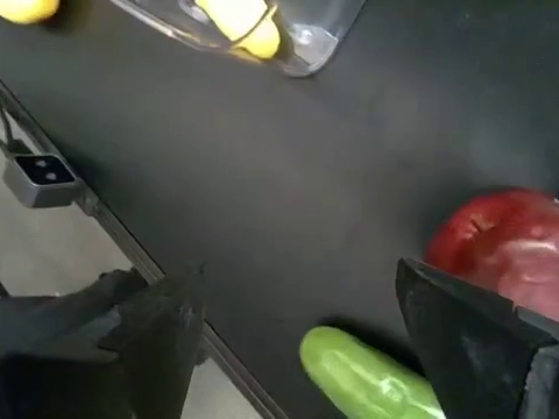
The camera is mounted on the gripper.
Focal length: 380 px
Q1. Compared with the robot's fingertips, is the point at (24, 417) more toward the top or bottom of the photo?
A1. bottom

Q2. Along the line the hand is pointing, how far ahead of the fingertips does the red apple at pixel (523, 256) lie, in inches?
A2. 2.3 in

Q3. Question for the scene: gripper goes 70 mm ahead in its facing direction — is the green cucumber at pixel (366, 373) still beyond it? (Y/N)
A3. Y

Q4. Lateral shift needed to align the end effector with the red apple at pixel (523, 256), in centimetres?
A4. right 10.3 cm

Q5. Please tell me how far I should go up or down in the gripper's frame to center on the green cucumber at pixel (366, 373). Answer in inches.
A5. down 4.9 in

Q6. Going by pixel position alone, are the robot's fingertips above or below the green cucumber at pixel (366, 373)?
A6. above

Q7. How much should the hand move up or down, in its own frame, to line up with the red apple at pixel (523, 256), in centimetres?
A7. down 2.4 cm

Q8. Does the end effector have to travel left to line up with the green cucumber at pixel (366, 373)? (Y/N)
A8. N

